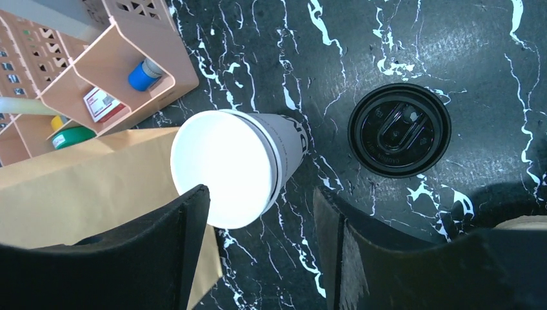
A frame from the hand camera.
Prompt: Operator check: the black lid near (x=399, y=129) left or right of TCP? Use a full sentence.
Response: Horizontally, the black lid near (x=399, y=129) is offset from the gripper to the right.

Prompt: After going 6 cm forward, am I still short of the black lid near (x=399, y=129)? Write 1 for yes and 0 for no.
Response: 1

